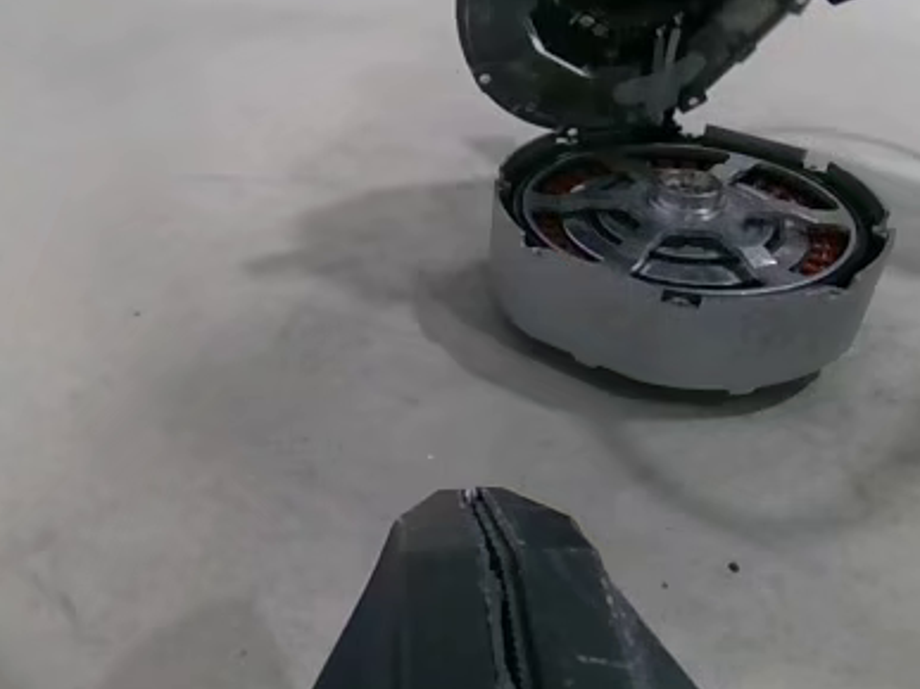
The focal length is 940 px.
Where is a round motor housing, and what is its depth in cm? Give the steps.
Position in the image: (709, 260)
Edge pixels: (494, 240), (877, 275)
Apparent size = √((877 - 494)² + (275 - 240)²) = 385 px
True size ≈ 7.9 cm
Depth = focal length · true size / apparent size = 940 · 7.9 / 385 = 19.3 cm
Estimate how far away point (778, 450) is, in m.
0.183
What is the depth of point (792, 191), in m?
0.215
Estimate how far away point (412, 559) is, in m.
0.078
